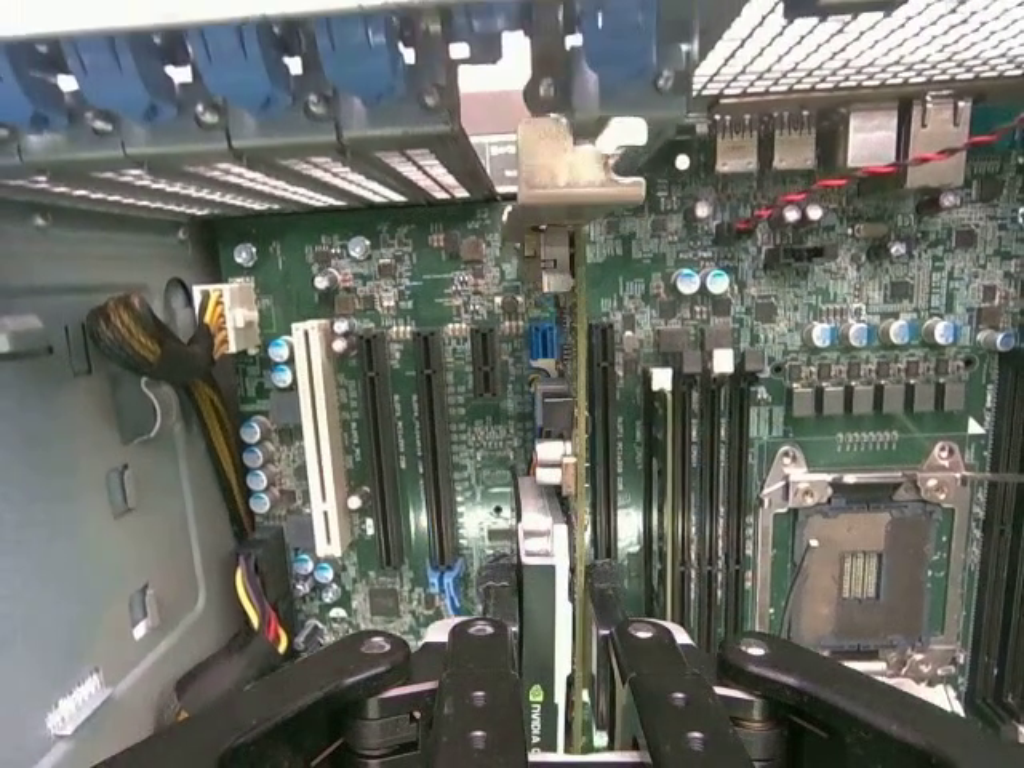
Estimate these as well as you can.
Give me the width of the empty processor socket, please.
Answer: 0.047 m
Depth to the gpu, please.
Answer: 0.139 m
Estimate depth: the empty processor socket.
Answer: 0.234 m
